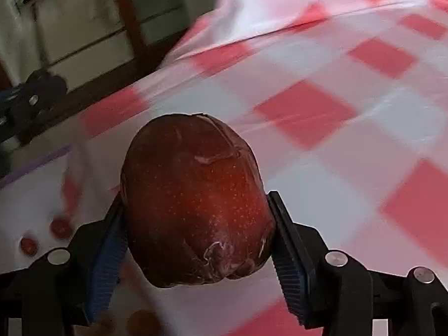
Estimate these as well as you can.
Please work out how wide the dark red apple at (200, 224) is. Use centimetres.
4.6 cm.

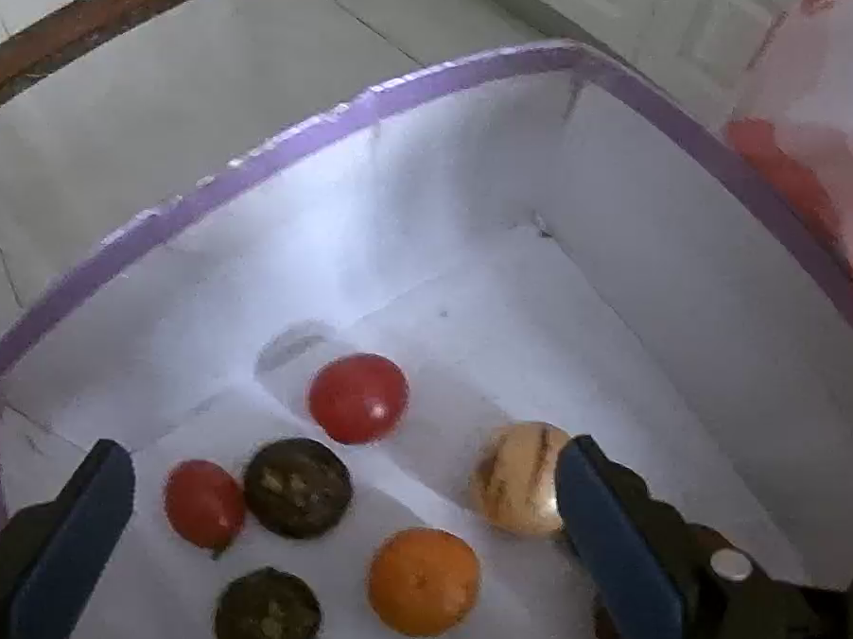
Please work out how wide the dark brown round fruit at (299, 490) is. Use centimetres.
3.9 cm.

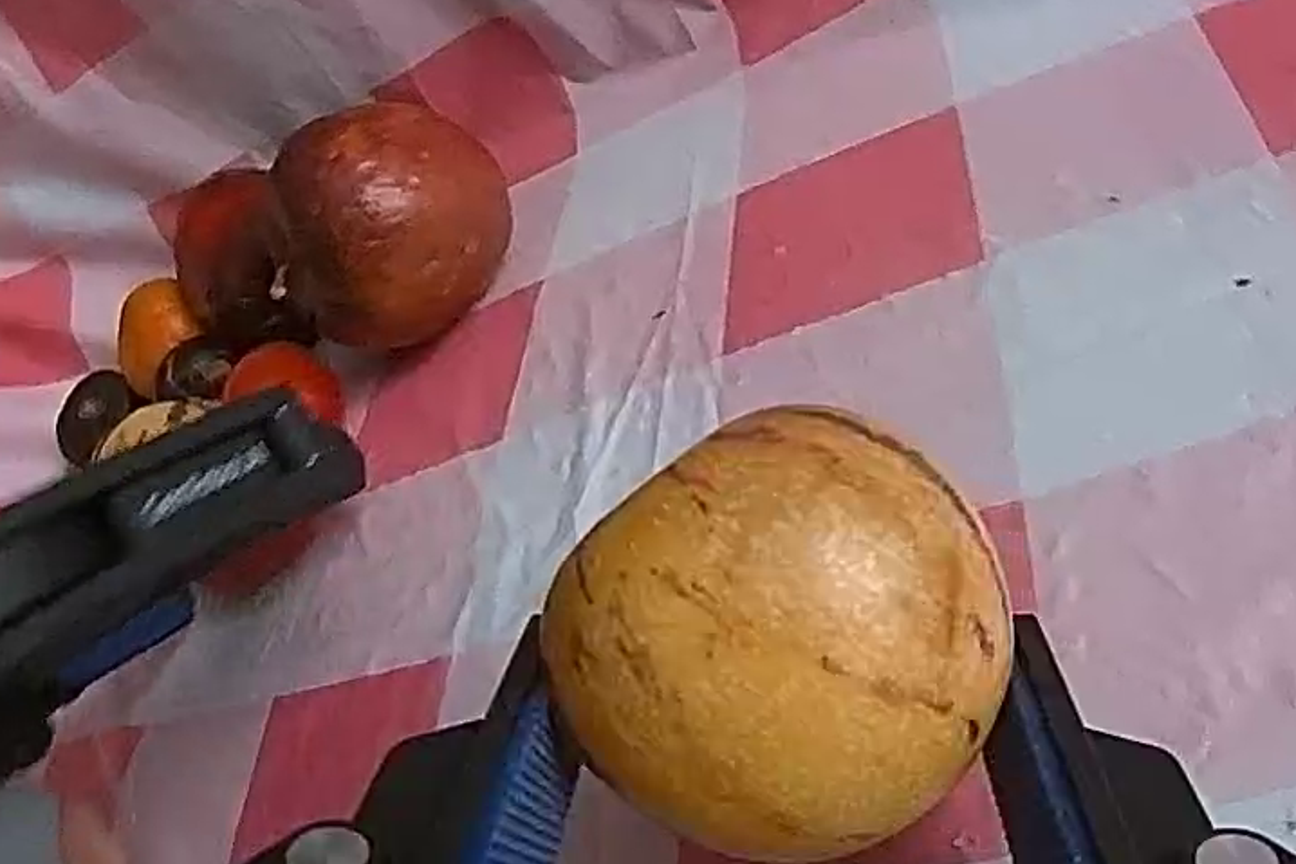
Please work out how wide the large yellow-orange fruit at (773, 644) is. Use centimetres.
4.3 cm.

